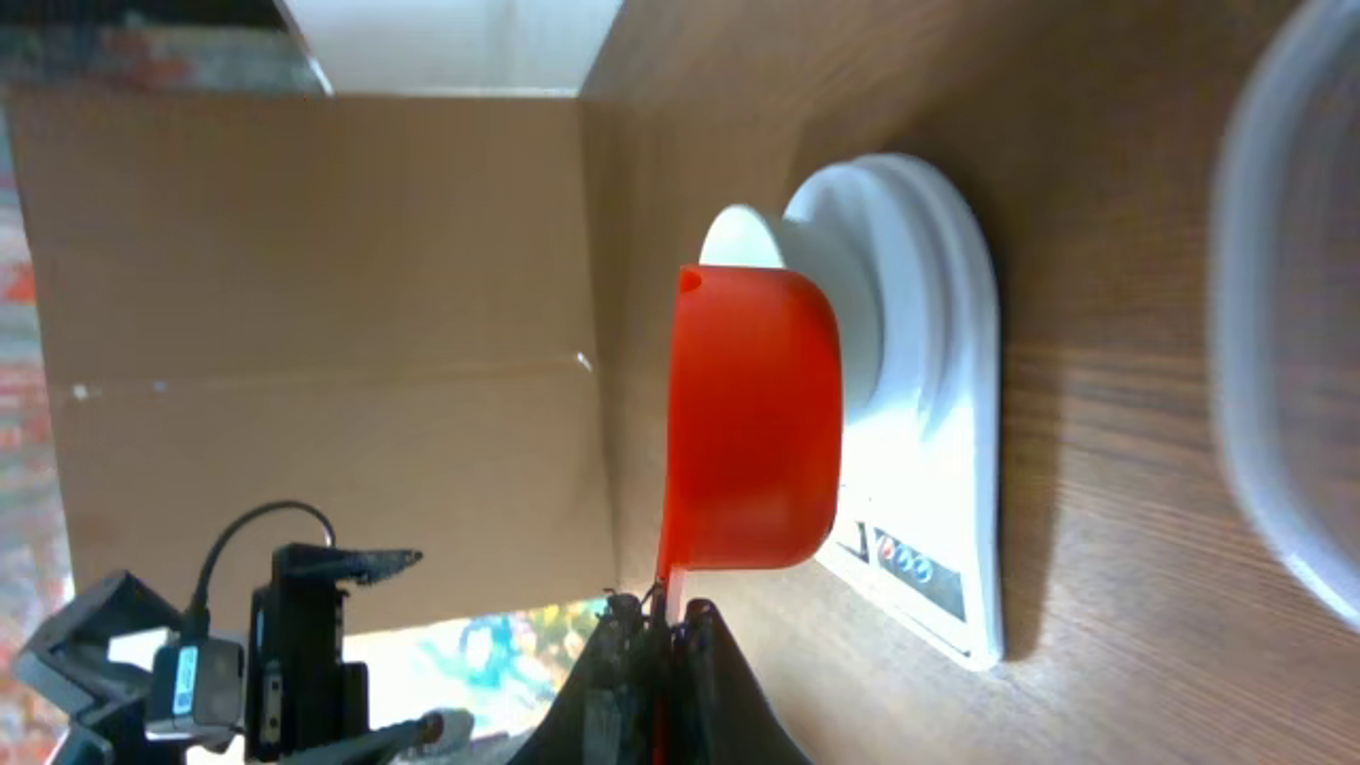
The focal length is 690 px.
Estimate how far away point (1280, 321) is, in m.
0.121
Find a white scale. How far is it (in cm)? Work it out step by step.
Pixel: (876, 234)
Endpoints: (814, 177), (1000, 656)
Size in the image = sqrt((1000 - 814)**2 + (656 - 177)**2) = 514 px
Real size ~ 22.6 cm
Depth = focal length * real size / size in the image = 690 * 22.6 / 514 = 30.3 cm
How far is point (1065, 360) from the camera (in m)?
0.248
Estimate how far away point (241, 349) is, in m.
0.989
